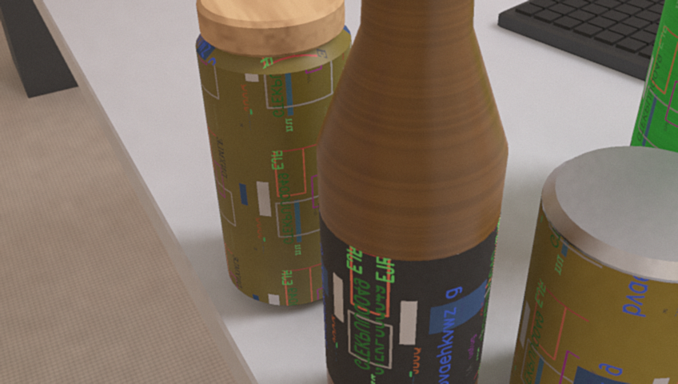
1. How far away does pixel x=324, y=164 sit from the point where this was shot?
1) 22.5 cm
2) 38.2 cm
1)
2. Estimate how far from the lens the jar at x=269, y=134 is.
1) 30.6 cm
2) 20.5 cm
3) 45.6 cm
1)
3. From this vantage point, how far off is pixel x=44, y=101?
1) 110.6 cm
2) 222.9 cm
2)
